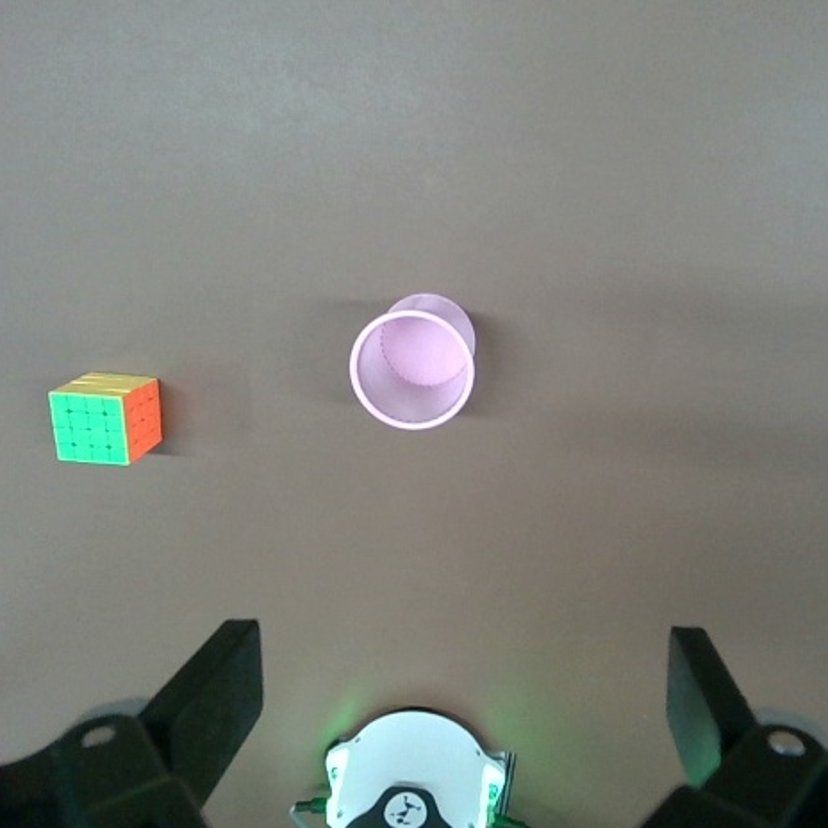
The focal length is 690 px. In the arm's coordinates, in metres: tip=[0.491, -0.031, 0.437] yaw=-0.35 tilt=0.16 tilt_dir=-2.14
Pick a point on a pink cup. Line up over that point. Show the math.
Pink cup: at (414, 356)
Spot straight below the gripper: (513, 355)
Error right in the picture: about -0.083 m
Error up in the picture: about 0.003 m
Picture right, in the arm's axes = (cos(yaw), sin(yaw)) = (cos(-0.35), sin(-0.35)) = (0.939, -0.343)
Picture up, in the arm's axes = (-sin(yaw), cos(yaw)) = (0.343, 0.939)
Move = error right * picture right + error up * picture up = -0.083 * (0.939, -0.343) + 0.003 * (0.343, 0.939) = (-0.077, 0.031) m
Goal = tip + move = (0.491, -0.031) + (-0.077, 0.031) = (0.414, 0.000) m
Distance to move = sqrt((-0.077)^2 + 0.031^2) = 0.083 m
Lined up before moving (within 0.02 m)? 0.083 >= 0.02, so no
